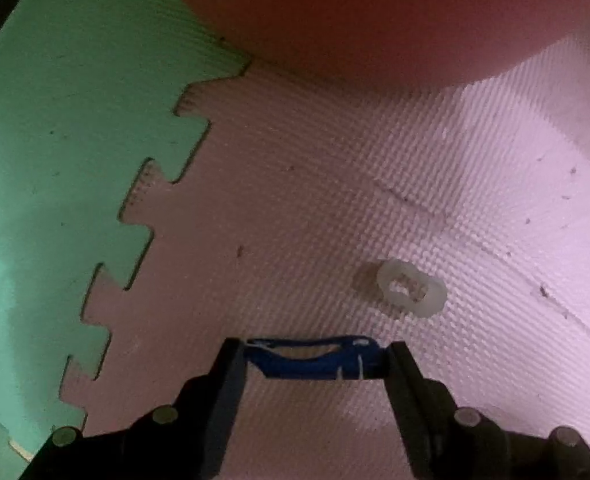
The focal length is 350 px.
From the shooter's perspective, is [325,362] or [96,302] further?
[96,302]

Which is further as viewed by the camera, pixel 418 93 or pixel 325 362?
pixel 418 93

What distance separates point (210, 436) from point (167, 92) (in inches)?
6.16

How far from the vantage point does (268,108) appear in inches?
6.34

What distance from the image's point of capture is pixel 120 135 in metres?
0.16

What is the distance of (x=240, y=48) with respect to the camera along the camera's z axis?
0.508 ft

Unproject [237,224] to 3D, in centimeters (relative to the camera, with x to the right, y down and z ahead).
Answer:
(-2.7, -0.7, 16.2)

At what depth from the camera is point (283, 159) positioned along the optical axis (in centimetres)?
16.2

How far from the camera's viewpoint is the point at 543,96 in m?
0.16

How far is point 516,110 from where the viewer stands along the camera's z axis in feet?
0.52

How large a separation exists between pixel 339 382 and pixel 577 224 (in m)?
0.17

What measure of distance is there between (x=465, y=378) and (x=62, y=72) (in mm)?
291

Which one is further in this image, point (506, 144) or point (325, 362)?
point (506, 144)

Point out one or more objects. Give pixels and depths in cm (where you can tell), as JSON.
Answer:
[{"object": "green foam tile", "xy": [40, 188], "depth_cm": 16.2}, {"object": "pink foam mat", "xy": [499, 188], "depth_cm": 16.0}, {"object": "pale translucent plastic ring", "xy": [407, 291]}, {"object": "small blue wrapper", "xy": [313, 360], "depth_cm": 11.9}]

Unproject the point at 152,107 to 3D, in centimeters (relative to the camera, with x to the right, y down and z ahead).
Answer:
(-7.3, -6.8, 16.1)

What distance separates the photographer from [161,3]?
0.16 m

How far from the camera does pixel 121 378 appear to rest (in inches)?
6.46

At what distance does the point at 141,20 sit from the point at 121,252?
0.13m
